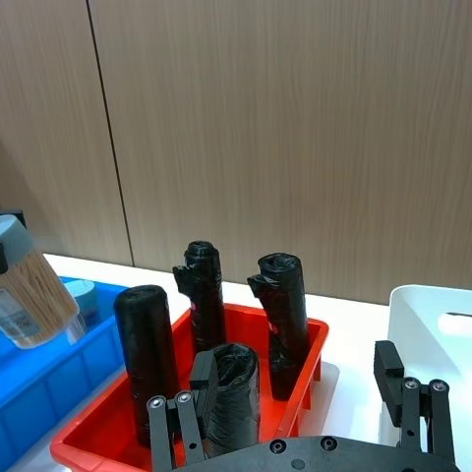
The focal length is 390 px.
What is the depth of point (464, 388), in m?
0.45
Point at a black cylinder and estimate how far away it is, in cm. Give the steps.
Position in the image: (143, 315)
Endpoints: (126, 368), (175, 361)
Size in pixels = sqrt((175 - 126)^2 + (368 - 361)^2) = 49 px
Real size ≈ 4.3 cm
Depth = focal length * real size / size in pixels = 390 * 4.3 / 49 = 34.2 cm
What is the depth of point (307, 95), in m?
0.55
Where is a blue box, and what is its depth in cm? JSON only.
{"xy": [27, 388], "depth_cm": 35.7}
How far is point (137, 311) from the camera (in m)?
0.32
